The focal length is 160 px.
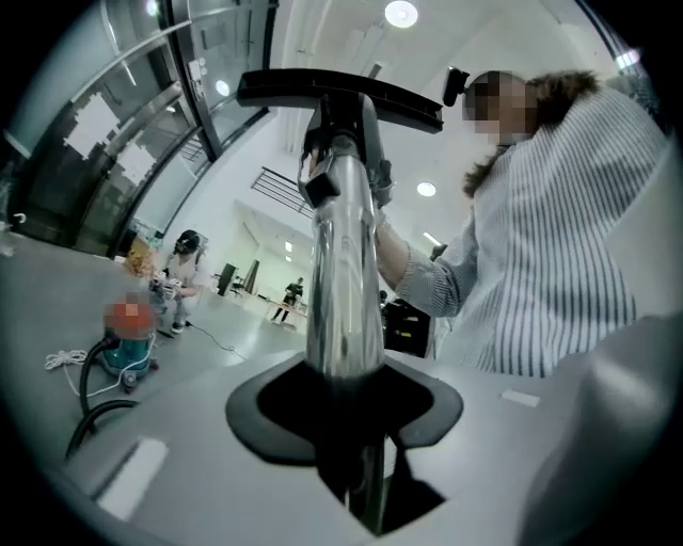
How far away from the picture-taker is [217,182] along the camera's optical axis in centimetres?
266.8

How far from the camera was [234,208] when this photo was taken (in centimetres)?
385.2

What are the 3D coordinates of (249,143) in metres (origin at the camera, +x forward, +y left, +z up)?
(2.887, 2.142, 2.990)

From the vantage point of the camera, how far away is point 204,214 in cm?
277.0

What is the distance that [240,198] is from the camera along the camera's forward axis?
3695 mm

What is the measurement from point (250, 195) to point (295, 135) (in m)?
2.368

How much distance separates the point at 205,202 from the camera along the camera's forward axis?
8.568 feet

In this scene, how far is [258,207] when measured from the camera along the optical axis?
384.3 centimetres

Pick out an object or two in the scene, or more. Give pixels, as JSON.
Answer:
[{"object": "polished chrome metal wand", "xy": [345, 277]}]

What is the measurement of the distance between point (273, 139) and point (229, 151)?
5.517 ft

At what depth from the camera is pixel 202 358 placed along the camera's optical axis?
106.1cm

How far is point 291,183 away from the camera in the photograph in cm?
437.2

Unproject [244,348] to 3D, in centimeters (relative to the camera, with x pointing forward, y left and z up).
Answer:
(176.5, 122.1, -99.1)

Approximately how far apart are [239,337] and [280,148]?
220.70 inches
